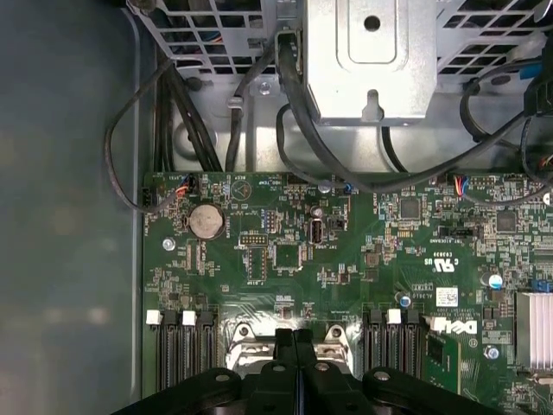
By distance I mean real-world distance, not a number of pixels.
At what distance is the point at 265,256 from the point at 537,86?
0.160 metres

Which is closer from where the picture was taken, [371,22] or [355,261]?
[371,22]

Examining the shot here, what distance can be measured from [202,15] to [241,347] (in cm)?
17.6

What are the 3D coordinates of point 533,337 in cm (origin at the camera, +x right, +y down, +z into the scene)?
(14.8, 7.2, 19.3)

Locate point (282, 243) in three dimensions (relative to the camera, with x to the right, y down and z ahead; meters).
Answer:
(0.005, 0.019, 0.208)

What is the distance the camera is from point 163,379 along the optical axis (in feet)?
0.676

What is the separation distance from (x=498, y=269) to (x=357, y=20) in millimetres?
167

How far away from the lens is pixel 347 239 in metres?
0.207

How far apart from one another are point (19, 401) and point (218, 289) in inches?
4.25

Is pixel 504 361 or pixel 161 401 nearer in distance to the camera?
pixel 161 401

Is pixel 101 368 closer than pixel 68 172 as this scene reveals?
No

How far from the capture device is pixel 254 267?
0.682 ft

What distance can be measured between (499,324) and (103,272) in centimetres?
22.6

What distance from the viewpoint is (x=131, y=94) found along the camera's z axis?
19.9 centimetres

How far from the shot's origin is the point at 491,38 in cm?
17.0

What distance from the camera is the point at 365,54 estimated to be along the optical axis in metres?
0.126

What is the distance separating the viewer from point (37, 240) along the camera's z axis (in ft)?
0.404

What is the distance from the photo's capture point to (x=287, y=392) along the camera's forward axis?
95 millimetres

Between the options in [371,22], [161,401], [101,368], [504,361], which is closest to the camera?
[161,401]

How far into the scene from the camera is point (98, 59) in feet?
0.538

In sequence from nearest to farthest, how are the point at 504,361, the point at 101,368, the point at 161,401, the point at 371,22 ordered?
the point at 161,401 → the point at 371,22 → the point at 101,368 → the point at 504,361

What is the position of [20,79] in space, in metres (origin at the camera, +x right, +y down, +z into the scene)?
(-0.085, -0.044, 0.114)

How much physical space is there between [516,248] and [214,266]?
182 mm
